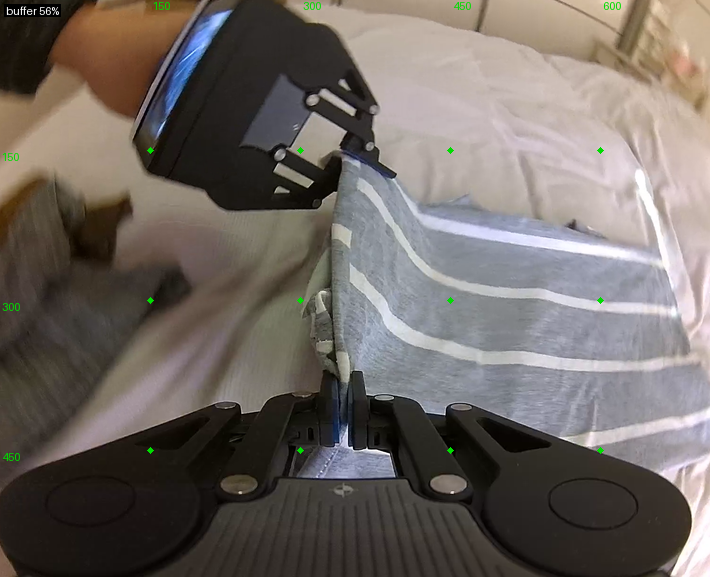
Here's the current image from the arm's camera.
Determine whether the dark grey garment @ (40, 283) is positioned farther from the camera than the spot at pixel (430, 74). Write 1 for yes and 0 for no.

0

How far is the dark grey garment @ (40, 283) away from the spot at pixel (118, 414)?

~12.4 cm.

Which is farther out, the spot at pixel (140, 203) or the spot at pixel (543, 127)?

The spot at pixel (543, 127).

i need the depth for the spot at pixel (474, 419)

~8.2 cm.

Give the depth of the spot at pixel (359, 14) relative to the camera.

~79.8 cm.

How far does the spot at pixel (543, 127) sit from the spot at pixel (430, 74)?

~23.4 cm.

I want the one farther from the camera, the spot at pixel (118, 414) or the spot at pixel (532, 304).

The spot at pixel (532, 304).

